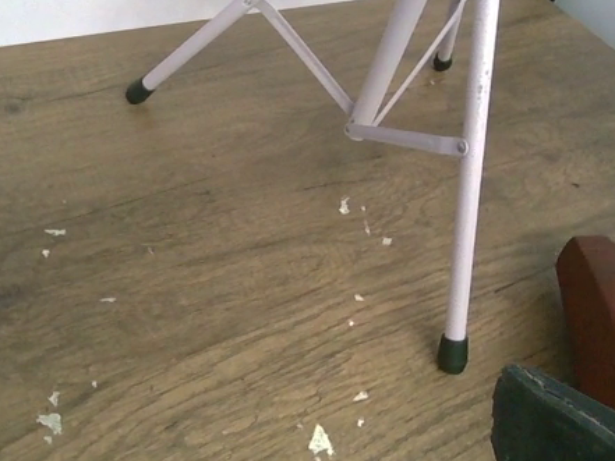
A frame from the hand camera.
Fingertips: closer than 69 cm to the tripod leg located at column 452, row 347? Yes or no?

yes

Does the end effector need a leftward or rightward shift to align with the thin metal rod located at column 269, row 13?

right

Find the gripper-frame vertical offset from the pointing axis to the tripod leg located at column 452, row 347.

down by 17.2 cm

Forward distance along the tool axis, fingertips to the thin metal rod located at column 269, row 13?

about 37.6 cm

